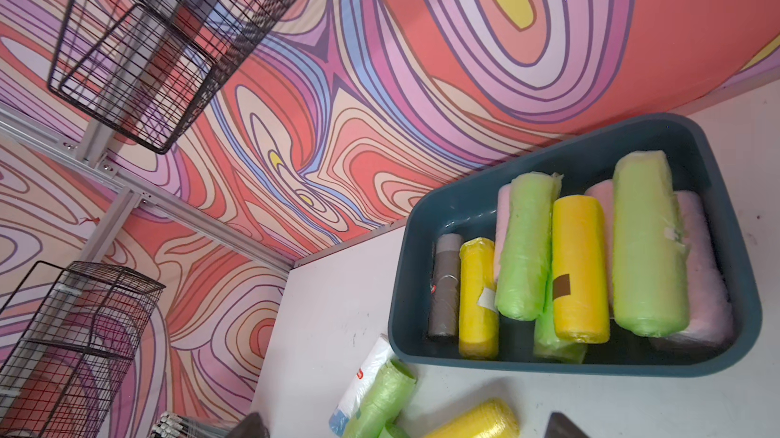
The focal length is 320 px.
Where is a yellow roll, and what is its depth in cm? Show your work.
Position in the image: (577, 230)
Endpoints: (575, 195), (582, 342)
Size in pixels = sqrt((582 - 575)^2 + (342 - 195)^2) = 147 px
Physical size: about 13.6 cm
Distance = focal length * physical size / size in pixels = 320 * 13.6 / 147 = 29.6 cm
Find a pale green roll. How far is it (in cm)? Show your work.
Position in the image: (650, 249)
Endpoints: (645, 152), (652, 337)
Size in pixels = sqrt((652 - 645)^2 + (337 - 152)^2) = 185 px
Physical size: about 15.5 cm
Distance = focal length * physical size / size in pixels = 320 * 15.5 / 185 = 26.8 cm
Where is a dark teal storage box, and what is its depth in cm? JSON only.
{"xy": [458, 208], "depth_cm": 51.0}
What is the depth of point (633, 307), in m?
0.257
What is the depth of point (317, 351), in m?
0.639
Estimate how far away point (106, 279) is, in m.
0.583
